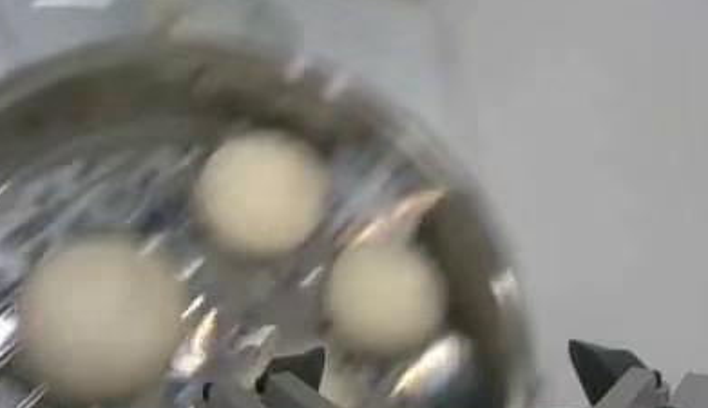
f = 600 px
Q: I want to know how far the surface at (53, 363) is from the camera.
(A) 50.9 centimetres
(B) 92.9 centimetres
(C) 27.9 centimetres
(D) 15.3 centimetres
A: (C) 27.9 centimetres
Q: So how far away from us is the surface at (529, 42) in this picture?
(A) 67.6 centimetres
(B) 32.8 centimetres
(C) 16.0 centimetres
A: (A) 67.6 centimetres
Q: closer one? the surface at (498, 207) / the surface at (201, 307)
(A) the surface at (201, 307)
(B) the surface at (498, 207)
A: (A) the surface at (201, 307)
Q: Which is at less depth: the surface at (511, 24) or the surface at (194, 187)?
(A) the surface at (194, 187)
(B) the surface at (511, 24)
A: (A) the surface at (194, 187)
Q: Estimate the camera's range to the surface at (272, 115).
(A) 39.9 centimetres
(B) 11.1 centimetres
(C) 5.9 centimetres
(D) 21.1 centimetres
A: (A) 39.9 centimetres
